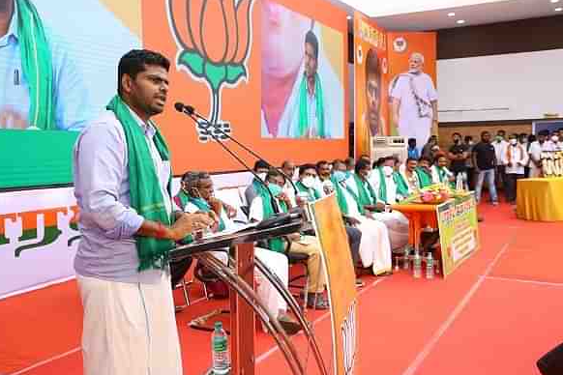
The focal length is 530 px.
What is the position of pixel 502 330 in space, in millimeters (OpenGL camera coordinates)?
(1460, -942, -3513)

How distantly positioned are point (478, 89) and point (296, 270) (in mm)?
9379

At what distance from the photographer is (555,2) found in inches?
443

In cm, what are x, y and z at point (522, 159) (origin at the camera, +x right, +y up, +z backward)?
(521, 59, -1149)

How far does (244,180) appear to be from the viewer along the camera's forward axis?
21.9ft

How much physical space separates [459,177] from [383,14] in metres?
6.25

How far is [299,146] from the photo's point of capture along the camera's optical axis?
8206 mm

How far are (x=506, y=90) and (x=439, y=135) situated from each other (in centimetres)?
191

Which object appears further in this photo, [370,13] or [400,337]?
[370,13]

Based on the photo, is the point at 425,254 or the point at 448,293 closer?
the point at 448,293

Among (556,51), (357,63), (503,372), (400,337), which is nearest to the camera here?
(503,372)

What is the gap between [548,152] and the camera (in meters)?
10.3

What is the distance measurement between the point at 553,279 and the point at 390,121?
7.68 meters

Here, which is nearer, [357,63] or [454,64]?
[357,63]

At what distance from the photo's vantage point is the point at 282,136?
778 centimetres

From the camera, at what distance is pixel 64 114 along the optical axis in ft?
15.1

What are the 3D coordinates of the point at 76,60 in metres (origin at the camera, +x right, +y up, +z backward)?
(-1.79, 1.11, -4.65)

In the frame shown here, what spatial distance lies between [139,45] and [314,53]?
161 inches

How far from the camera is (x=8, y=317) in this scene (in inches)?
148

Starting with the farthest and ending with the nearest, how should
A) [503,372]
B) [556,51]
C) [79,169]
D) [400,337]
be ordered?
[556,51], [400,337], [503,372], [79,169]

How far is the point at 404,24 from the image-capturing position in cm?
1302

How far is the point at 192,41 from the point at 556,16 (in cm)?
1007

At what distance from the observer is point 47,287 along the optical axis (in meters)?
4.45
